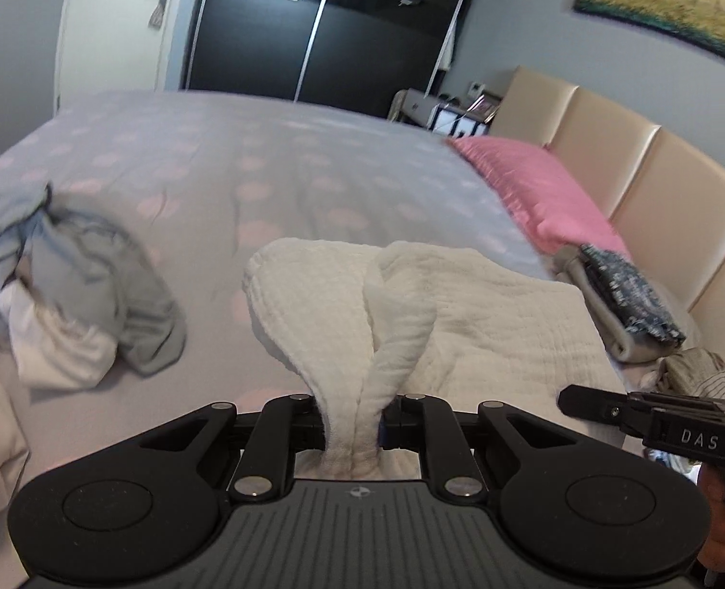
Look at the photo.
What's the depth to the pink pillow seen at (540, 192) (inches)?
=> 37.4 in.
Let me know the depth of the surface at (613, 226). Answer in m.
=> 1.069 m.
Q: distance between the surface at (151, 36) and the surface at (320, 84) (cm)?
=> 120.2 cm.
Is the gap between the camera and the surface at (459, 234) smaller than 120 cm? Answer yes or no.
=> Yes.
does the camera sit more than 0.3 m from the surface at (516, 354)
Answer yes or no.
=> No.
